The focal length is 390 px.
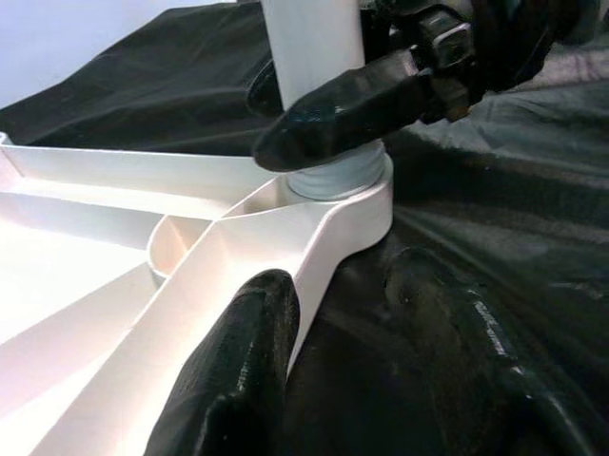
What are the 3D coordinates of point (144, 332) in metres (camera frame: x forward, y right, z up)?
(0.140, -0.059, -0.038)

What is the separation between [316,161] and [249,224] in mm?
44

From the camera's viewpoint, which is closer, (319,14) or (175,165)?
(319,14)

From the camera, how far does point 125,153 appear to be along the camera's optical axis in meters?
0.264

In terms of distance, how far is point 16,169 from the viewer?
330mm

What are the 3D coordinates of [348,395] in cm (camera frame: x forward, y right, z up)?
(14.9, 1.5, -6.5)

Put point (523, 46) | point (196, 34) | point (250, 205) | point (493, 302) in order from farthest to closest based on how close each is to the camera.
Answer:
1. point (196, 34)
2. point (250, 205)
3. point (523, 46)
4. point (493, 302)

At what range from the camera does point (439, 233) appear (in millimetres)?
202

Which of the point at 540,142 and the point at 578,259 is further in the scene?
the point at 540,142

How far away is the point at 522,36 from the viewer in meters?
0.137

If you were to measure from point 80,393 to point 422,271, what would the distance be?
106 mm

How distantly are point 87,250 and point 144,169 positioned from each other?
0.066 meters

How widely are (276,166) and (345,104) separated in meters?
0.042

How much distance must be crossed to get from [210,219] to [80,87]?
40.0 centimetres

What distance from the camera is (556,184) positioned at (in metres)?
0.206

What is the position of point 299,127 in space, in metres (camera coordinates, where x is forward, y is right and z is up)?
(0.151, -0.004, 0.039)

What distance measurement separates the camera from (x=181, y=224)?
198mm

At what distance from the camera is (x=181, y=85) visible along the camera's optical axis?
41.3 cm

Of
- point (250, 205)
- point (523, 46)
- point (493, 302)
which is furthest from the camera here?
point (250, 205)

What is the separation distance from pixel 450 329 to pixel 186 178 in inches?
8.54

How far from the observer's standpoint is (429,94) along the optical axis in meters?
0.142

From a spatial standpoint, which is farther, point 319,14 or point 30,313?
point 30,313

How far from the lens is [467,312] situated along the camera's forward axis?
0.225ft
